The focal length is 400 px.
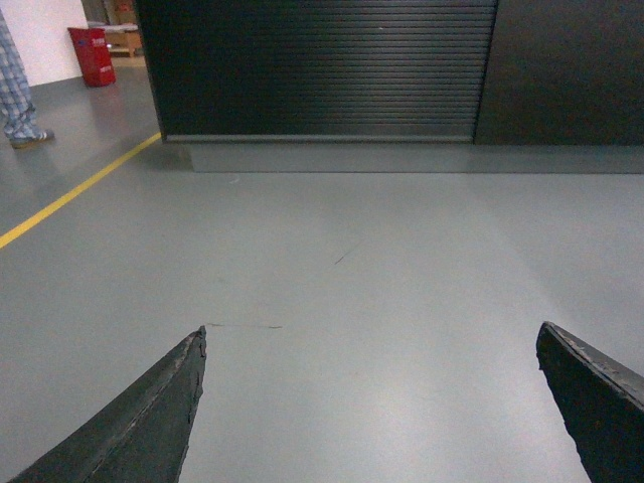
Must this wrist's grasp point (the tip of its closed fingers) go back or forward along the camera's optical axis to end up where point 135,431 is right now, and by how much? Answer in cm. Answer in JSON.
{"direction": "back", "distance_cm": 3.0}

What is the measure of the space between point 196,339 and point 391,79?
1639 millimetres

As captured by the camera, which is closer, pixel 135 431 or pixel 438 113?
pixel 135 431

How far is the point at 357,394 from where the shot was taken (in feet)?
2.640

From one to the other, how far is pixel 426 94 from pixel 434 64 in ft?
0.351

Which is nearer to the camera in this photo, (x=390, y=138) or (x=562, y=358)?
(x=562, y=358)

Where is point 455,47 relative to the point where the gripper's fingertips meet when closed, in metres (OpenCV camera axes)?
(0.451, -0.771, 1.386)

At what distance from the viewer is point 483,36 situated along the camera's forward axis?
57.52 inches

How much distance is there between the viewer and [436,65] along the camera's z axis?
1526 millimetres

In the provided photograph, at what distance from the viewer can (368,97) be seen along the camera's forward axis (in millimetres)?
1599

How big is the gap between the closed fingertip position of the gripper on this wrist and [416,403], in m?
0.756

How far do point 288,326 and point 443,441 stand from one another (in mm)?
427

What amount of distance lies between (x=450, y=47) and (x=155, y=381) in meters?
1.677

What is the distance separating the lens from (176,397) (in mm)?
84

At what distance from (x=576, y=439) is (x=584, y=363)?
19mm

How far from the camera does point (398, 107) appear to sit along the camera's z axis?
1.612m

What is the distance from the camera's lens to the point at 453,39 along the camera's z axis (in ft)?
4.836

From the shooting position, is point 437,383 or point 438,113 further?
point 438,113

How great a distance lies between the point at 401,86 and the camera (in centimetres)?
157.1

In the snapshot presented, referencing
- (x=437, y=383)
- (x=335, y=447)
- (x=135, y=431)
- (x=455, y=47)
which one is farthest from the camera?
(x=455, y=47)

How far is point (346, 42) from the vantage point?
150.6cm

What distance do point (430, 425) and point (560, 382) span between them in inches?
28.80

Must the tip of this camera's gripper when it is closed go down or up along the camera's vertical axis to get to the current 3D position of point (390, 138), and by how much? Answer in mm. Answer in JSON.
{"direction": "up", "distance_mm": 486}

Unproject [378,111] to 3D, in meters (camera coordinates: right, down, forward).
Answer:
(0.194, -0.558, 1.624)

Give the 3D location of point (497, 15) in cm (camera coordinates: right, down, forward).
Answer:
(58.3, -82.0, 140.7)

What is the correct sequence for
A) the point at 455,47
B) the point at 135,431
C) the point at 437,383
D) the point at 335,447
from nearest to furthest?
the point at 135,431
the point at 335,447
the point at 437,383
the point at 455,47

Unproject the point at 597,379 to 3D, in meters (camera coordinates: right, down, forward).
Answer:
(0.052, 0.025, 0.078)
